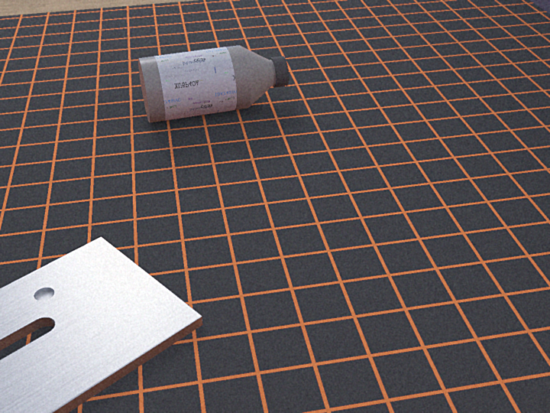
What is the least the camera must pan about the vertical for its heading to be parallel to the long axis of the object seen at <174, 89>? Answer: ~75°.
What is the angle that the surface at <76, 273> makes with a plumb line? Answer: ~90°.
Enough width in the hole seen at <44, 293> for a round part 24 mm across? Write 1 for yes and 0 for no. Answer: 0
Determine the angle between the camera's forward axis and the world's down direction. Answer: ~55°.
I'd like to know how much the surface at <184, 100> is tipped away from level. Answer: ~88°.
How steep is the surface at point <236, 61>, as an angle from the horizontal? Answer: ~35°.
